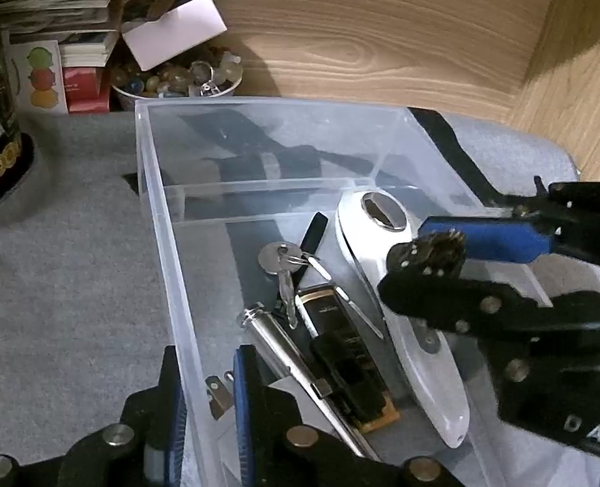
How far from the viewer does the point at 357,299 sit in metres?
0.223

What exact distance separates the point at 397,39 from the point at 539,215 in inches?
12.89

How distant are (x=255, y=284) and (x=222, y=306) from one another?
0.078ft

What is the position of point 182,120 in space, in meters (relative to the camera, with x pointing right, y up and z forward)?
(-0.059, 0.065, 0.195)

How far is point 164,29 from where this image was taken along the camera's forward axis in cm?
25.1

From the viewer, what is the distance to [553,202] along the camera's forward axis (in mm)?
146

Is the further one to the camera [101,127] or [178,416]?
[101,127]

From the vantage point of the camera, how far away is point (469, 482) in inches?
6.51

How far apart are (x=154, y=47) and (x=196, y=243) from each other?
15.5 centimetres

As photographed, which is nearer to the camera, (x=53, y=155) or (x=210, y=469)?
(x=210, y=469)

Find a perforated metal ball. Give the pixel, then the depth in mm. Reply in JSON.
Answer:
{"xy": [427, 251], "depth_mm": 150}

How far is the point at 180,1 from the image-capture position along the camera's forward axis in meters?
0.248

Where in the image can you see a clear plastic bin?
(163, 254)

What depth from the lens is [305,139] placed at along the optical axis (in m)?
0.235

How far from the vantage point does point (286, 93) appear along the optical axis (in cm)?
40.4

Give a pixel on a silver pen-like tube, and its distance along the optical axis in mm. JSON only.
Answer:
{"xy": [293, 359], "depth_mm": 173}

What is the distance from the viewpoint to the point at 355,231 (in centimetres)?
22.1

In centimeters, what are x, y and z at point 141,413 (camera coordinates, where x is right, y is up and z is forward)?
(-3.6, -4.0, 8.2)

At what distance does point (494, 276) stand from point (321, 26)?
0.982 ft
